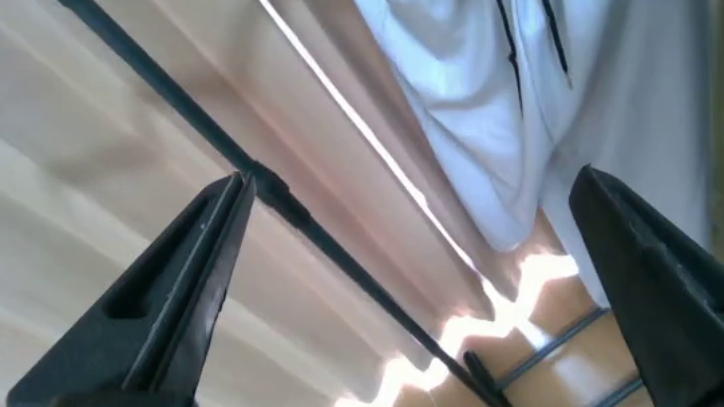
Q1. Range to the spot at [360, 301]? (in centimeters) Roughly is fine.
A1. The depth is 88 centimeters.

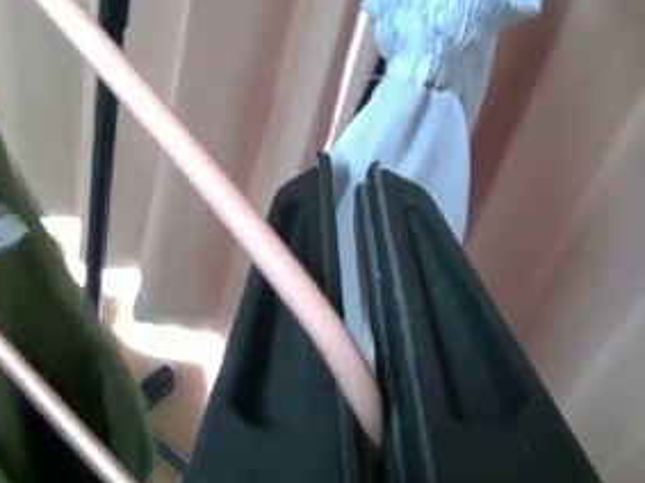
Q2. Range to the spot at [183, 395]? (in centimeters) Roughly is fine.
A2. The depth is 115 centimeters.

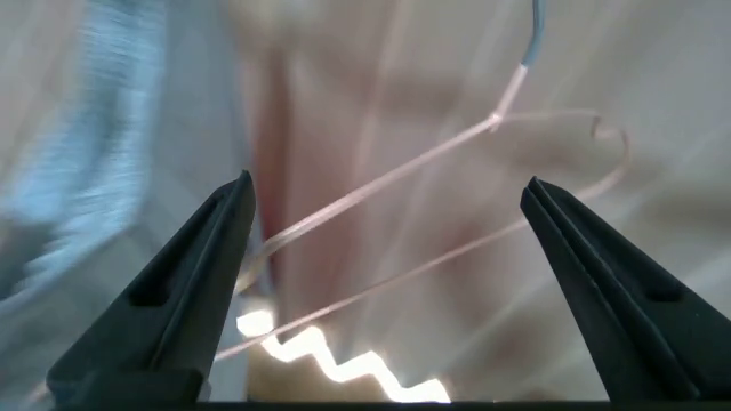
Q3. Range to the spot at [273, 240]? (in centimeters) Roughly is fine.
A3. The depth is 65 centimeters.

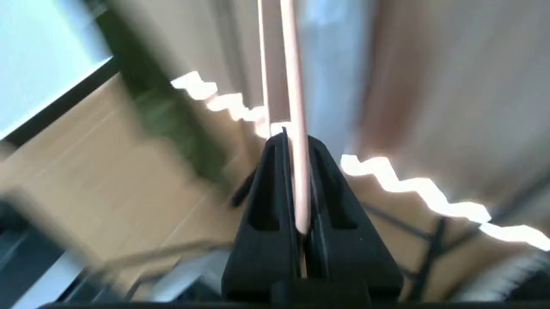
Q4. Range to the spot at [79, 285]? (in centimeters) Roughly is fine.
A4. The depth is 42 centimeters.

